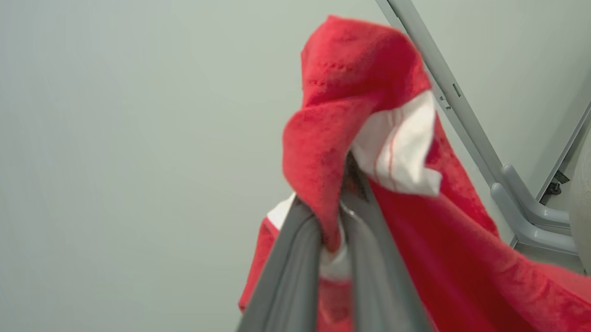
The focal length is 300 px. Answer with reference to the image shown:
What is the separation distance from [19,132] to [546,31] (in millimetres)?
1079

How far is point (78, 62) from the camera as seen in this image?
33.4 centimetres

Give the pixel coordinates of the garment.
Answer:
[362, 68]

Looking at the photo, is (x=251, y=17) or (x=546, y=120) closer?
(x=251, y=17)

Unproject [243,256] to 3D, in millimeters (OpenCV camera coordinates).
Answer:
(-70, 125, 426)

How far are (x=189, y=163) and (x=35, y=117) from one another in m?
0.161

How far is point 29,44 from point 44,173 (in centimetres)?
13.9

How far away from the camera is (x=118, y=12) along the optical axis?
0.344 m

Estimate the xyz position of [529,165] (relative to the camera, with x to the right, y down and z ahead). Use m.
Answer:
(0.584, 0.000, 0.674)

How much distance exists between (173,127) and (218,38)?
13.0 cm

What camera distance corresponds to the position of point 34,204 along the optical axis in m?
0.321

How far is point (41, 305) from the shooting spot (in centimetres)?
33.2

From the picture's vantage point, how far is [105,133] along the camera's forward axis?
34.4cm

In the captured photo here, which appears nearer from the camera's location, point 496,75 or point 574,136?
point 496,75

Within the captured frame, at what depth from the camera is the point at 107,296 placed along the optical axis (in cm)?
35.9

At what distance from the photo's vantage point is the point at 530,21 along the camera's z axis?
26.20 inches

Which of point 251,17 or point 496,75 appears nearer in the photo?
point 251,17

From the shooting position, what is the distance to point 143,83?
356 mm
